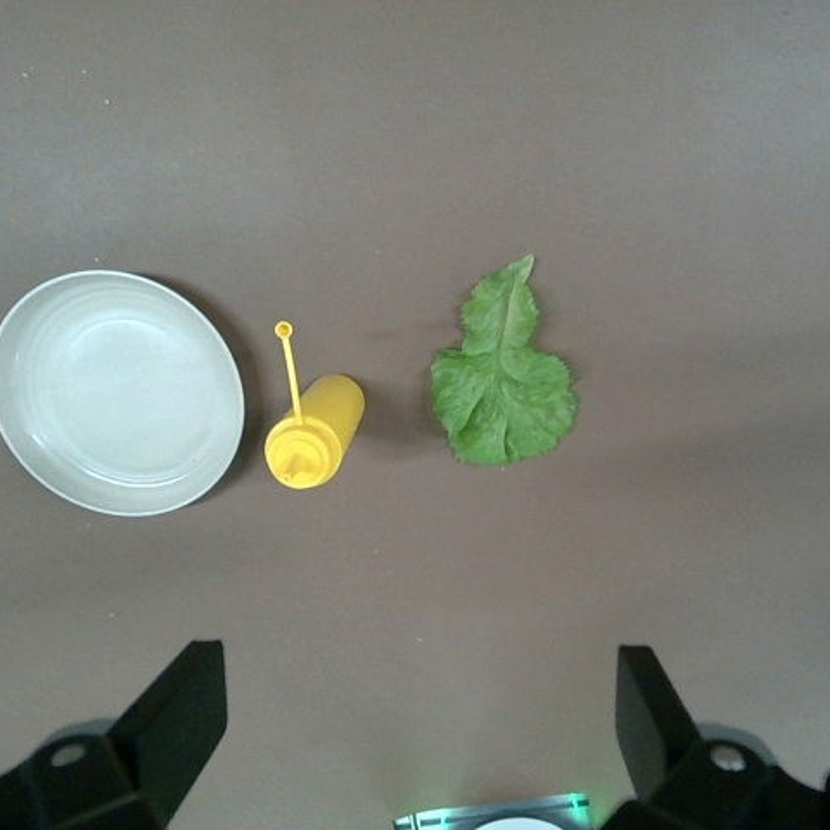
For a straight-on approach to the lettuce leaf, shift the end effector 4.2cm right and 5.3cm up.
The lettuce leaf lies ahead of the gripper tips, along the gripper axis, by 37.6cm.
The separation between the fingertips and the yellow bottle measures 26.3cm.
